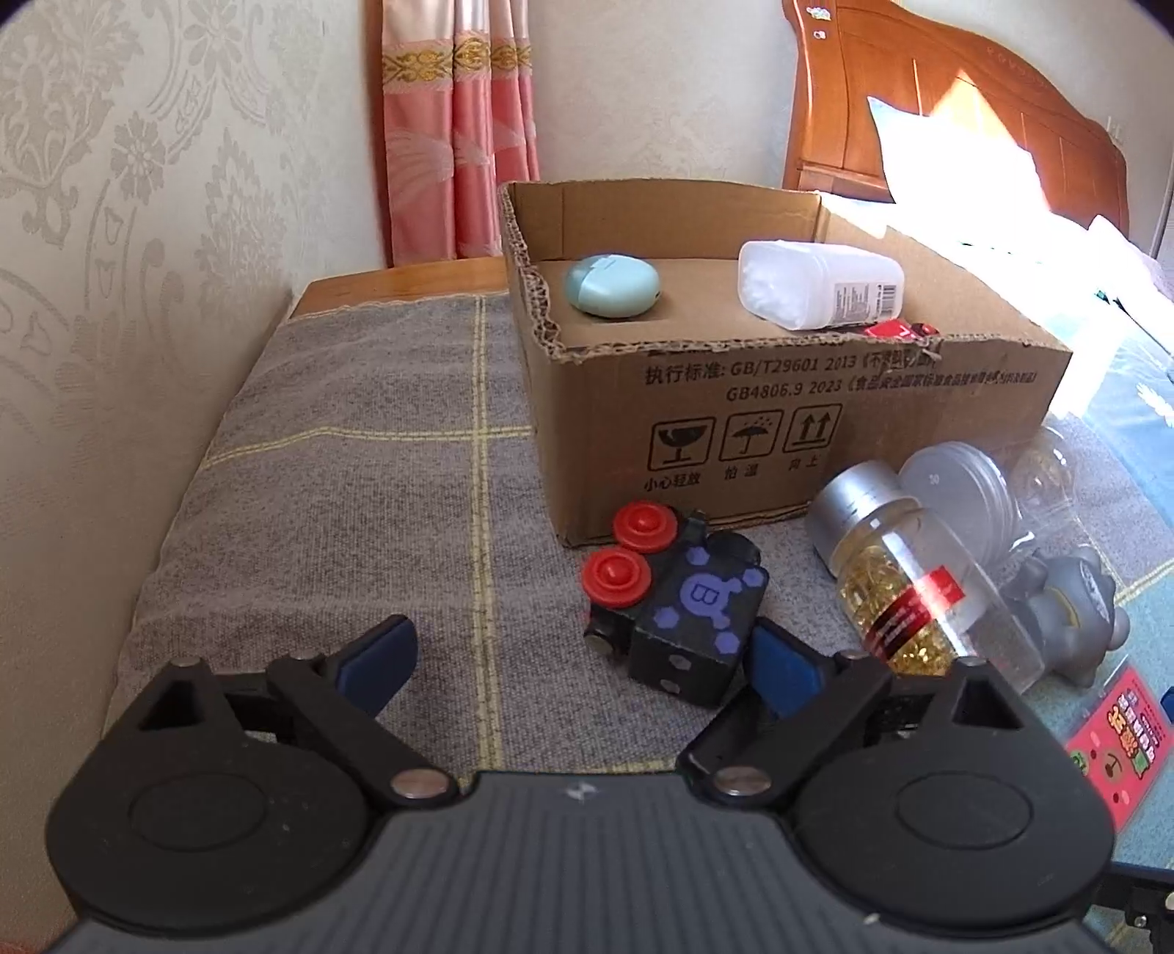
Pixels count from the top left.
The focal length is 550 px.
Query: Would `dist(the white bottle located at (800, 286)) > dist(the black cube toy)` evaluate to true, with dist measured from the camera?
a) no
b) yes
Result: b)
Query: In pixel coordinates with the origin at the top-left and y increasing downward, which has the smaller y value: the black cube toy or the white bottle located at (800, 286)?
a) the white bottle
b) the black cube toy
Result: a)
Query: If objects were handed over in order from the top of the image to the bottom, which of the black cube toy or the white bottle located at (800, 286) would be handed over last?
a) the white bottle
b) the black cube toy
Result: b)
